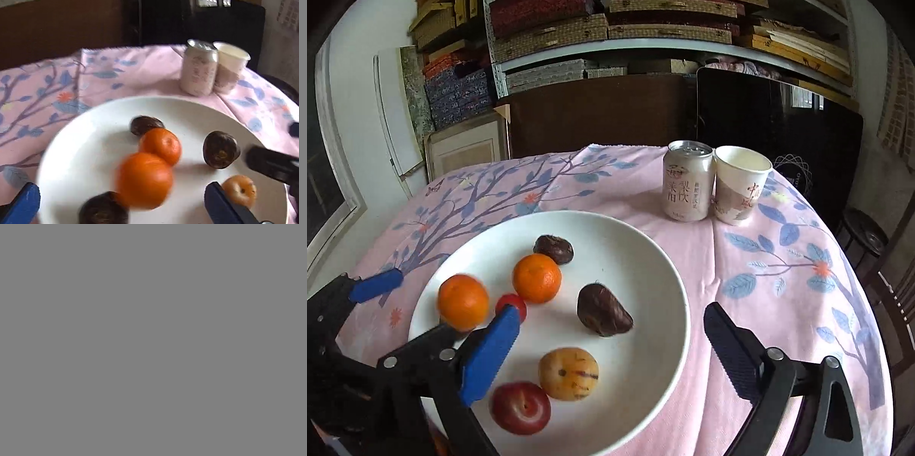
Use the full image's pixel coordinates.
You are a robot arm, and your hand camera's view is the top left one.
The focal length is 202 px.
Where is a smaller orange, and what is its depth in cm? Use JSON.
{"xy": [161, 146], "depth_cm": 19.2}
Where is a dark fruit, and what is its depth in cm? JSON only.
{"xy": [103, 217], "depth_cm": 14.9}
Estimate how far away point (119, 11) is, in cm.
91.7
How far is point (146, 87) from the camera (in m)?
0.36
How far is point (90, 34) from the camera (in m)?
0.94
